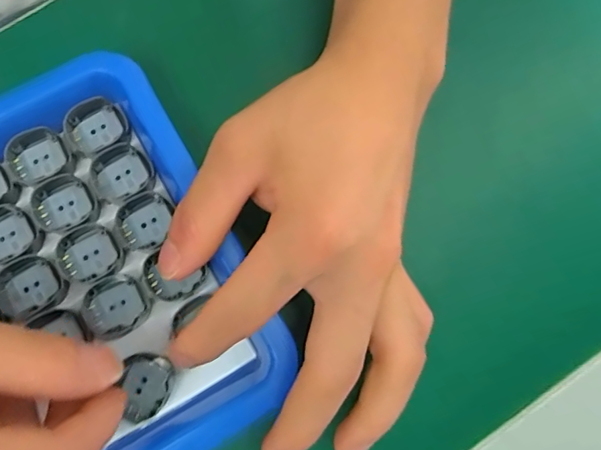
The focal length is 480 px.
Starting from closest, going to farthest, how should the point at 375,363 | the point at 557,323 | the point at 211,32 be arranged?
the point at 375,363 < the point at 211,32 < the point at 557,323

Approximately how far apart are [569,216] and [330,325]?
1.182 feet

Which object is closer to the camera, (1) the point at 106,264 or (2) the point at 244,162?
(2) the point at 244,162

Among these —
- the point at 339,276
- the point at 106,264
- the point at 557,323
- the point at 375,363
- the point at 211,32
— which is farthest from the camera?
the point at 557,323

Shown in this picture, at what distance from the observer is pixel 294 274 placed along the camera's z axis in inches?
6.25

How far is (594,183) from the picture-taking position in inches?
16.58

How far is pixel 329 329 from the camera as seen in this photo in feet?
0.561

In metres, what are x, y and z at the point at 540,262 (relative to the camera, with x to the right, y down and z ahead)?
(0.219, 0.035, 0.477)

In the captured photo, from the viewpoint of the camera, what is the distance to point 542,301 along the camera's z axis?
477 mm

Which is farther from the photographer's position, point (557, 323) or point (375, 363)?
point (557, 323)

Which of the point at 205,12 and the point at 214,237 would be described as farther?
the point at 205,12

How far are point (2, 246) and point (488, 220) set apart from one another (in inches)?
18.58

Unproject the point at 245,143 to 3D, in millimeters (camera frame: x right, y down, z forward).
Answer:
(-20, -28, 169)

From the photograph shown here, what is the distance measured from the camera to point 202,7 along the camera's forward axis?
0.827 feet

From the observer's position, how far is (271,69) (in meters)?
0.248

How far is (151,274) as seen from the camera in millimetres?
210

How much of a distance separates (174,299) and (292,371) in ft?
0.197

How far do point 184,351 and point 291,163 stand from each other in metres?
0.082

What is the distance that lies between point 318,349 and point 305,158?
0.067 meters

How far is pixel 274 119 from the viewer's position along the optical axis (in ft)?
0.564

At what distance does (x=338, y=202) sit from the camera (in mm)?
160

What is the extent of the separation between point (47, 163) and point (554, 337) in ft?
1.472

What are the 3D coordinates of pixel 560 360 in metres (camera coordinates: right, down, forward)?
(0.229, 0.122, 0.462)
